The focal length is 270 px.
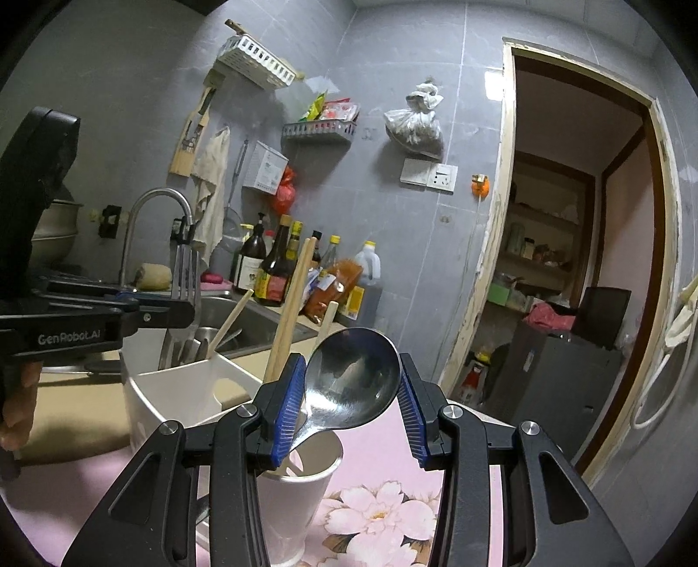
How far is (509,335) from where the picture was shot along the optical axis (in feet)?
5.608

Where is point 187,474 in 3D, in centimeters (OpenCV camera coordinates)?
(-4.6, 5.3, 5.4)

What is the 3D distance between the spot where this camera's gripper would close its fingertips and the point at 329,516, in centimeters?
16.5

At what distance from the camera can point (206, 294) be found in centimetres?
70.9

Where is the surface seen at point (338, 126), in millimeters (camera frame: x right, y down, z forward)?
(-26, -536, 758)

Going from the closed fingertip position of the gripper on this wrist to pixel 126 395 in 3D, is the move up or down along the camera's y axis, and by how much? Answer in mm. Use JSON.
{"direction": "down", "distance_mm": 27}

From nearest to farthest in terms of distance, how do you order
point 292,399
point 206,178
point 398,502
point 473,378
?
point 292,399, point 398,502, point 206,178, point 473,378

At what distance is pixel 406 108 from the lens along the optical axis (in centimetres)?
76.0

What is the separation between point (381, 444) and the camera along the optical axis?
291 millimetres

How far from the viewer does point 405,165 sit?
766 millimetres

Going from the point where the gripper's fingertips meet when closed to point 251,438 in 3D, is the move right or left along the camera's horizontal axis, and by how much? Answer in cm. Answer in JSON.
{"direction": "left", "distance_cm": 3.0}

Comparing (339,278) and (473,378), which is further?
(473,378)

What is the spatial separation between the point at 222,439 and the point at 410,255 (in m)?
0.764

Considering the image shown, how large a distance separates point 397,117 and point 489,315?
1603mm

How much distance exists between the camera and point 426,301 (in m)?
0.760

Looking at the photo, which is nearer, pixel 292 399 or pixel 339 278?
pixel 292 399

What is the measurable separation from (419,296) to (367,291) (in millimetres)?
161

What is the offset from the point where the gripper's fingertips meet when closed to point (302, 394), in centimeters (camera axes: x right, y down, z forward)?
(-1.9, 0.6, -2.6)

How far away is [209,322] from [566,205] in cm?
236.5

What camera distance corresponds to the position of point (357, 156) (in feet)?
2.787

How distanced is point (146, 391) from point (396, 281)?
733 millimetres

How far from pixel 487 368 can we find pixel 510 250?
88.2cm

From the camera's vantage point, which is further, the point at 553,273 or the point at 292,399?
the point at 553,273

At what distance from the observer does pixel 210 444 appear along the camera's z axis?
0.065m

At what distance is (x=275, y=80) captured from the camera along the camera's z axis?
2.091 feet

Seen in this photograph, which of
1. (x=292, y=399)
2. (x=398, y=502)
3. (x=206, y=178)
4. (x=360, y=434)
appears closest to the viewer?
(x=292, y=399)

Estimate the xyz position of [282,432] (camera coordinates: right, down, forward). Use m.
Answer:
(-0.020, 0.044, 0.073)
